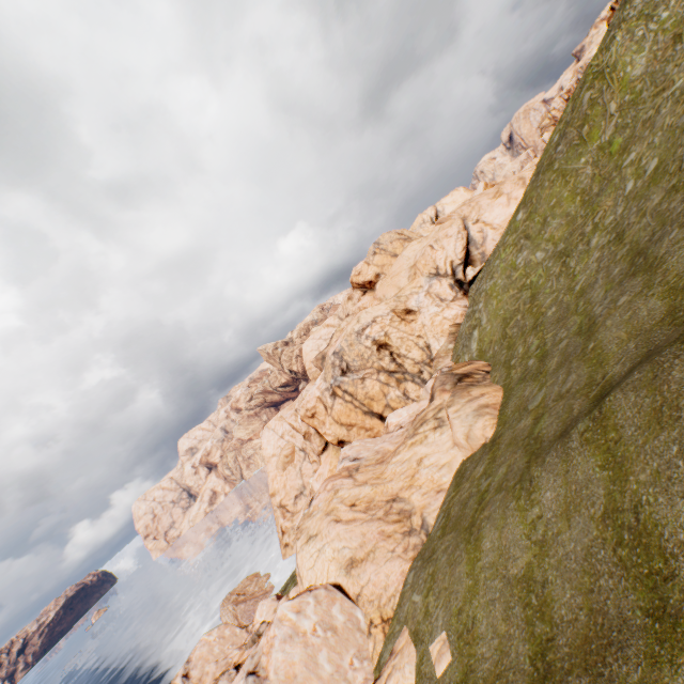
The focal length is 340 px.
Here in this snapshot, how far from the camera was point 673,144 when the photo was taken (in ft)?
57.4

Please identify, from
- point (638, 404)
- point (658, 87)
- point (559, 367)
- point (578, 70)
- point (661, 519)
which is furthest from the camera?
point (578, 70)

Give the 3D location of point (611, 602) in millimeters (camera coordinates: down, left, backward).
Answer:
(5071, -5258, -6664)

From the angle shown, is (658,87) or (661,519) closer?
(661,519)

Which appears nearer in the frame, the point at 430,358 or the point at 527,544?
the point at 527,544

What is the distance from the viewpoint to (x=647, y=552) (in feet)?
20.7

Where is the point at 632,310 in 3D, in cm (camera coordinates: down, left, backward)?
(-116, -1070, -1261)

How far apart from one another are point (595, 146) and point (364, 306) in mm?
39647

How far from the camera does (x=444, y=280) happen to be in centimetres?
4625

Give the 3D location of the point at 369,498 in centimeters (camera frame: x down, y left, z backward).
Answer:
(1027, -179, -2244)

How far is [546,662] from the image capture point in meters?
7.31

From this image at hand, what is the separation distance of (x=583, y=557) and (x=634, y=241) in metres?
15.8

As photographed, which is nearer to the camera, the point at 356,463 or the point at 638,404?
the point at 638,404

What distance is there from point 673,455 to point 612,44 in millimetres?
35248

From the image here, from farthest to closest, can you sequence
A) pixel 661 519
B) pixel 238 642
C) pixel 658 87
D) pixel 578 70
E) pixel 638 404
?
pixel 578 70, pixel 238 642, pixel 658 87, pixel 638 404, pixel 661 519

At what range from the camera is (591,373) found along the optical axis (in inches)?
492

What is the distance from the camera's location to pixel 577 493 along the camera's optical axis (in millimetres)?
8797

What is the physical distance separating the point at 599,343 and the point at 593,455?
668cm

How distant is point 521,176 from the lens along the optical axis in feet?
136

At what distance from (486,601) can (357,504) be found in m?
12.5

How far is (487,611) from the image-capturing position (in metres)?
10.1

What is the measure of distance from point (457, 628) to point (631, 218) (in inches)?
822

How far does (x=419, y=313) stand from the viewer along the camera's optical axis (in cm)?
4638
